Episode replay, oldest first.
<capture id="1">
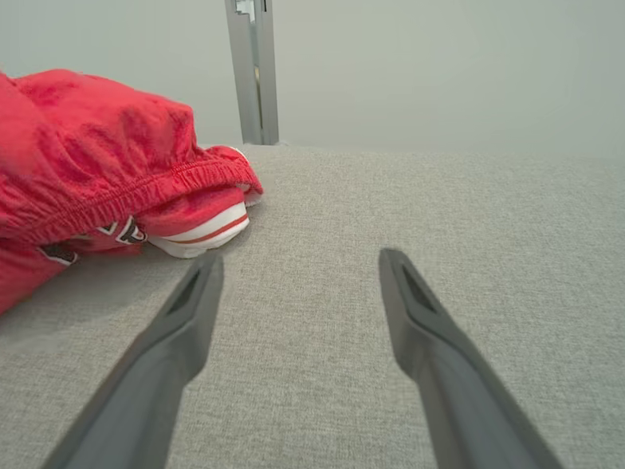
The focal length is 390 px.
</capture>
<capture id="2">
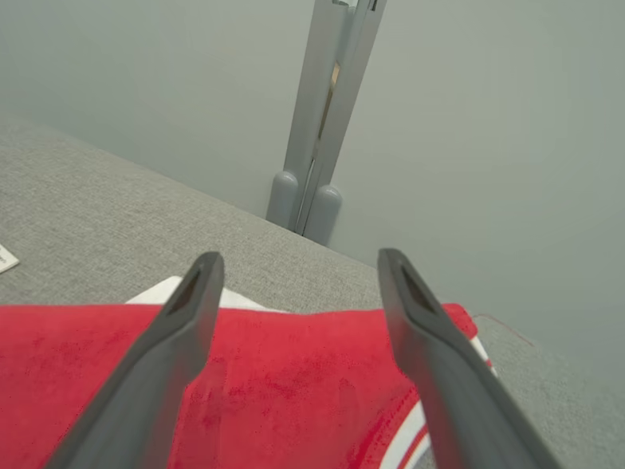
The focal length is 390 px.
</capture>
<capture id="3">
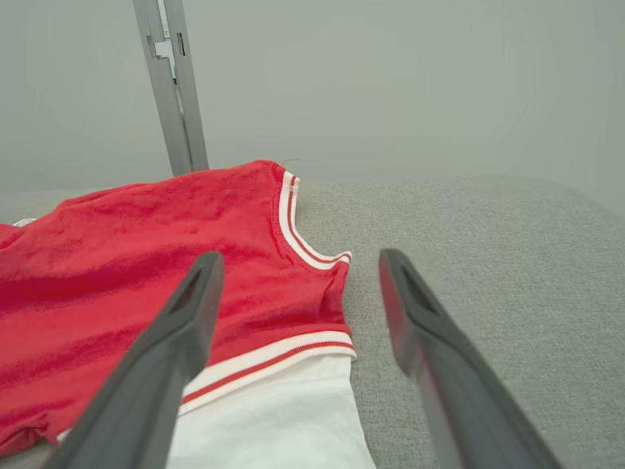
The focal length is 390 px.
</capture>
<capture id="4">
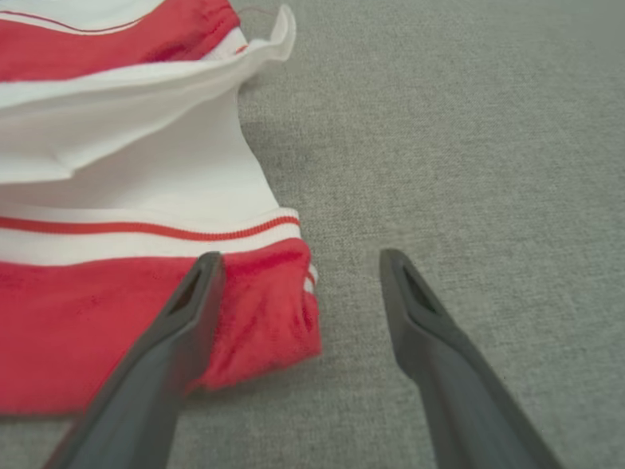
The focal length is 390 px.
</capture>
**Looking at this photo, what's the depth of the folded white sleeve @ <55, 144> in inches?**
4.5 inches.

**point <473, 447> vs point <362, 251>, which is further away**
Point <362, 251>.

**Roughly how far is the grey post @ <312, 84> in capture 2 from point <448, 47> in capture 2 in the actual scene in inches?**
6.2 inches.

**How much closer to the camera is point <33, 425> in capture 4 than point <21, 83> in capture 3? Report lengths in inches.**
22.0 inches.

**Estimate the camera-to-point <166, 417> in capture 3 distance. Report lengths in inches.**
2.7 inches.

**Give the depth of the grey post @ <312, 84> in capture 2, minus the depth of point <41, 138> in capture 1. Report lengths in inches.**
11.7 inches.

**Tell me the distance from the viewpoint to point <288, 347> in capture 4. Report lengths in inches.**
3.9 inches.

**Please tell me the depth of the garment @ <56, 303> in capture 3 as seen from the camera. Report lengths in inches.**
10.3 inches.

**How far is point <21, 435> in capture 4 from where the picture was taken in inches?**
4.0 inches.

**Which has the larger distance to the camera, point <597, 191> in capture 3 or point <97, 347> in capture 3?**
Point <597, 191> in capture 3.

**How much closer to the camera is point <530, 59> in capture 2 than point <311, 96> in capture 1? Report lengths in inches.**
12.4 inches.

